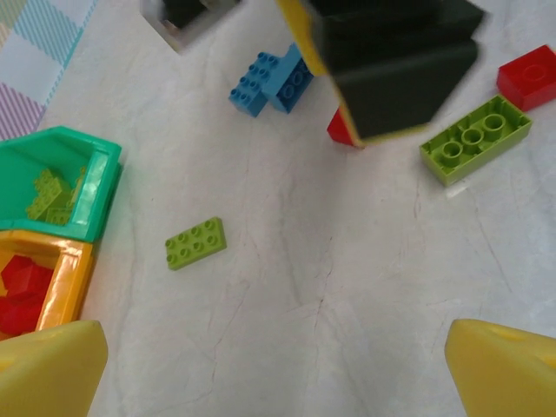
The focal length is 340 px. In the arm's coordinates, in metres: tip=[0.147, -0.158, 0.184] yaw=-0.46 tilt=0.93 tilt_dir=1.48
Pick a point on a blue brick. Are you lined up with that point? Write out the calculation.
Blue brick: pixel (290, 78)
Going straight down, the gripper lands at: (383, 345)
Error right in the picture ≈ -0.052 m
Error up in the picture ≈ 0.238 m
Picture right, in the arm's axes = (cos(yaw), sin(yaw)) = (cos(-0.46), sin(-0.46)) = (0.896, -0.444)
Picture up, in the arm's axes = (-sin(yaw), cos(yaw)) = (0.444, 0.896)
Move = error right * picture right + error up * picture up = -0.052 * (0.896, -0.444) + 0.238 * (0.444, 0.896) = (0.059, 0.236) m
Goal = tip + move = (0.147, -0.158) + (0.059, 0.236) = (0.206, 0.078) m
Distance to move = sqrt(0.059^2 + 0.236^2) = 0.243 m
Lined up (within 0.02 m)? 0.243 >= 0.02, so no
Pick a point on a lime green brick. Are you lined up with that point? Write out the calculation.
Lime green brick: pixel (203, 239)
Going straight down, the gripper lands at: (383, 345)
Error right in the picture ≈ -0.153 m
Error up in the picture ≈ 0.096 m
Picture right, in the arm's axes = (cos(yaw), sin(yaw)) = (cos(-0.46), sin(-0.46)) = (0.896, -0.444)
Picture up, in the arm's axes = (-sin(yaw), cos(yaw)) = (0.444, 0.896)
Move = error right * picture right + error up * picture up = -0.153 * (0.896, -0.444) + 0.096 * (0.444, 0.896) = (-0.094, 0.154) m
Goal = tip + move = (0.147, -0.158) + (-0.094, 0.154) = (0.053, -0.004) m
Distance to move = sqrt((-0.094)^2 + 0.154^2) = 0.180 m
Lined up (within 0.02 m)? 0.180 >= 0.02, so no
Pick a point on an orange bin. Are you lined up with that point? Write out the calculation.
Orange bin: pixel (68, 256)
Going straight down, the gripper lands at: (383, 345)
Error right in the picture ≈ -0.303 m
Error up in the picture ≈ 0.090 m
Picture right, in the arm's axes = (cos(yaw), sin(yaw)) = (cos(-0.46), sin(-0.46)) = (0.896, -0.444)
Picture up, in the arm's axes = (-sin(yaw), cos(yaw)) = (0.444, 0.896)
Move = error right * picture right + error up * picture up = -0.303 * (0.896, -0.444) + 0.090 * (0.444, 0.896) = (-0.232, 0.215) m
Goal = tip + move = (0.147, -0.158) + (-0.232, 0.215) = (-0.085, 0.057) m
Distance to move = sqrt((-0.232)^2 + 0.215^2) = 0.316 m
Lined up (within 0.02 m)? 0.316 >= 0.02, so no
